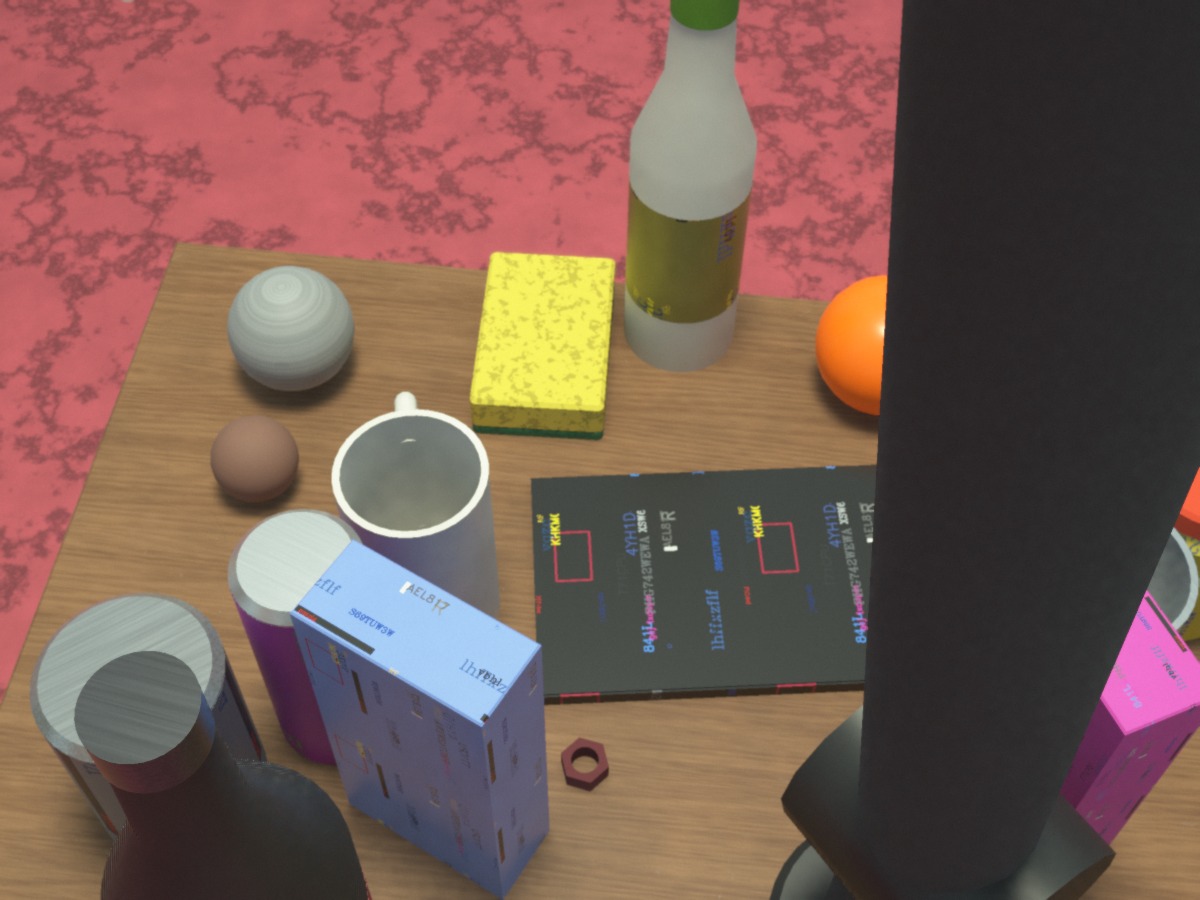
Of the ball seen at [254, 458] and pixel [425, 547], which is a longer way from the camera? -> The ball seen at [254, 458].
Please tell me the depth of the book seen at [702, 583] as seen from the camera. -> 724 mm.
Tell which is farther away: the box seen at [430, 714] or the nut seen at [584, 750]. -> The nut.
